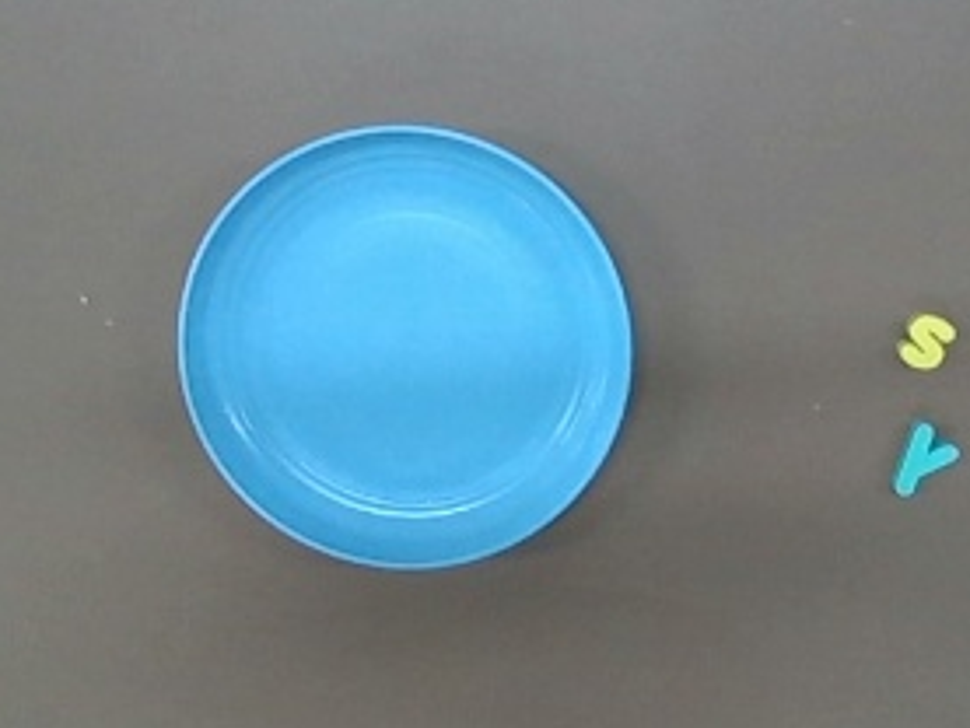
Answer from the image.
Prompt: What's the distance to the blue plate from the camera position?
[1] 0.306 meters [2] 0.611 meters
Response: 2

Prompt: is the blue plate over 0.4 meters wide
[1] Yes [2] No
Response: 2

